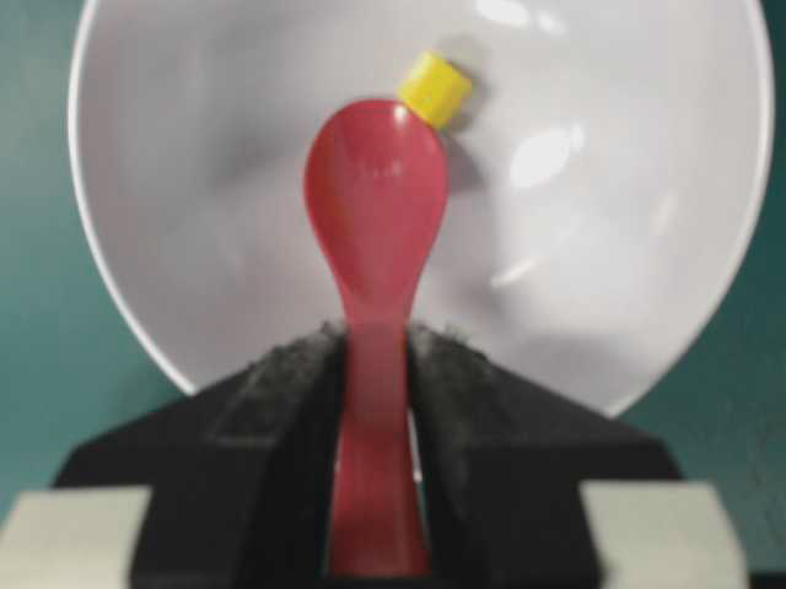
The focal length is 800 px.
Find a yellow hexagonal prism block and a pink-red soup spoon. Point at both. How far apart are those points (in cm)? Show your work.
Yellow hexagonal prism block: at (436, 86), depth ≈ 20.9 cm
Pink-red soup spoon: at (371, 232), depth ≈ 17.7 cm
Offset in the image plane ≈ 4.4 cm
Depth offset = 20.9 - 17.7 = 3.2 cm
Straight-line distance = √(offset in the image plane² + depth offset²) = √(4.4² + 3.2²) = 5.4 cm
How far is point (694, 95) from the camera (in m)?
0.17
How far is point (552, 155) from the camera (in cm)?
21.3
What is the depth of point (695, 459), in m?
0.23
